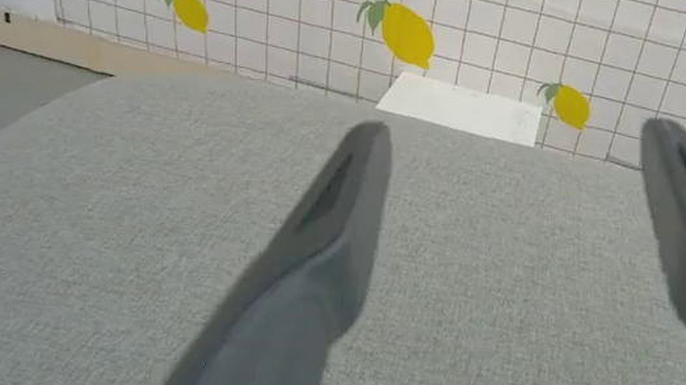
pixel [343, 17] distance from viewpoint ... 92.8 centimetres.
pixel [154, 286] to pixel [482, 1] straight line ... 66.8 centimetres.
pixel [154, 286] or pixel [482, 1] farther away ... Pixel [482, 1].
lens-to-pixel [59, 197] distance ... 35.2 centimetres.
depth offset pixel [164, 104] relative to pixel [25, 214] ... 9.4 centimetres.
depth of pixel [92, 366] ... 26.7 centimetres.
